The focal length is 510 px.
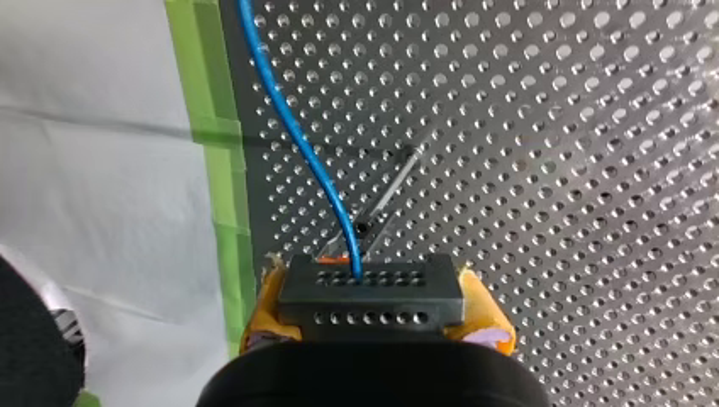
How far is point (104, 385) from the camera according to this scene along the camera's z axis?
2.382 feet

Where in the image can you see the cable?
(302,143)

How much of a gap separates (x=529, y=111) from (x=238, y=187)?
26.1cm

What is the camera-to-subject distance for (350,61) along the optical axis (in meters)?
0.383

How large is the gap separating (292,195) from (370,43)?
151 mm

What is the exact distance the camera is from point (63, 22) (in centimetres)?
45.5

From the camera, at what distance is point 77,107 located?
1.627 feet

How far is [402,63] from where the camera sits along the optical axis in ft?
1.225

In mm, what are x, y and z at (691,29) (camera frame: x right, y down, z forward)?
(195, -112, 303)

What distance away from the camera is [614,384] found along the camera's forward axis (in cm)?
43.2

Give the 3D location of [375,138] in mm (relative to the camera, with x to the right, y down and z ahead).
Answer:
(11, -63, 403)

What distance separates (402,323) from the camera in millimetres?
111

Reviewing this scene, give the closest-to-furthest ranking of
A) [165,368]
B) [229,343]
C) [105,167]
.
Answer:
[105,167] < [229,343] < [165,368]

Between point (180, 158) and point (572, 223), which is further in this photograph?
point (180, 158)

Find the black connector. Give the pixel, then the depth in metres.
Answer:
[370,284], 0.116 metres

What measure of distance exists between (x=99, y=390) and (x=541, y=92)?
2.343ft

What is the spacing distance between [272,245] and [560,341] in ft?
0.887

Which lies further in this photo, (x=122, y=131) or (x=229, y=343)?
(x=229, y=343)

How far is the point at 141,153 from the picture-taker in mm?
494
